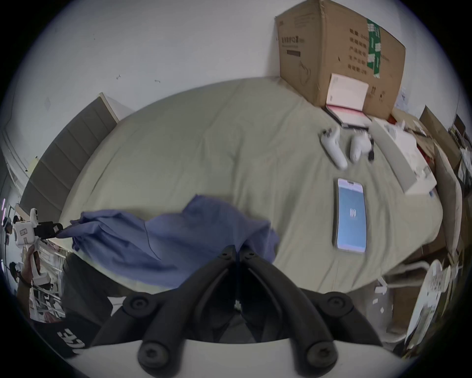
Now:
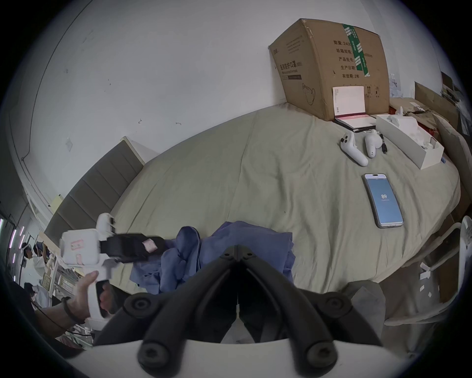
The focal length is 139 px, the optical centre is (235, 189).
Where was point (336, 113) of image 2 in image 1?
[328, 101]
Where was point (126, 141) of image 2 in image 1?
[102, 98]
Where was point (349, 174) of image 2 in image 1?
[320, 174]
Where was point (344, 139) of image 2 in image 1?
[327, 132]
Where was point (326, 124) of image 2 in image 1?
[312, 110]
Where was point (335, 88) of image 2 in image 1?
[334, 76]
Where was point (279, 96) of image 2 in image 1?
[273, 68]
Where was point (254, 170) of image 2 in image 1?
[213, 146]
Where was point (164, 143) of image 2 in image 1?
[140, 101]
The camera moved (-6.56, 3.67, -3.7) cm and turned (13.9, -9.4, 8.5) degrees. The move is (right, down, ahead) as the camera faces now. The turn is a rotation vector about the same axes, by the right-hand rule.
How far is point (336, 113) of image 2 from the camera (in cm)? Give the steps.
In image 1: (328, 101)
Lens distortion: too large to triangulate
Depth by eye ≈ 47.9 cm
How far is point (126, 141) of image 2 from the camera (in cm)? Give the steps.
In image 1: (102, 98)
Lens distortion: too large to triangulate
Depth by eye ≈ 106.9 cm
